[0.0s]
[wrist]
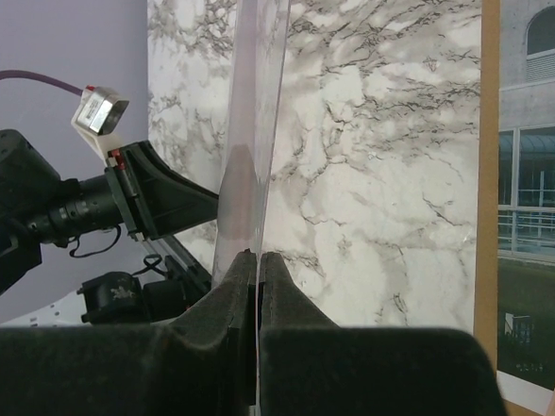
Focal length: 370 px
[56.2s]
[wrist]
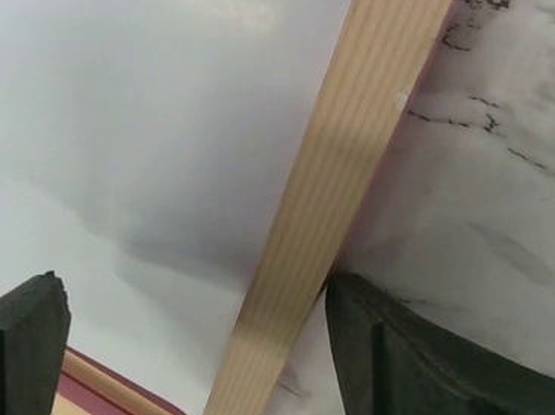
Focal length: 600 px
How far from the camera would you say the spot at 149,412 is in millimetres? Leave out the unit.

203

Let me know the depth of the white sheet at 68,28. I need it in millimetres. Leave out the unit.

149

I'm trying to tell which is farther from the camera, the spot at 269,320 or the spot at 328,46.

spot at 269,320

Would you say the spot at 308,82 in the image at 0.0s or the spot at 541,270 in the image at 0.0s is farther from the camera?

spot at 308,82 in the image at 0.0s

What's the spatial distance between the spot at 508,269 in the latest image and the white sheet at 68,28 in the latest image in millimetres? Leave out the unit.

121

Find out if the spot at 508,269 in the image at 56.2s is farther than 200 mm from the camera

no

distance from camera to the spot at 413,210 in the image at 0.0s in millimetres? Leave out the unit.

234

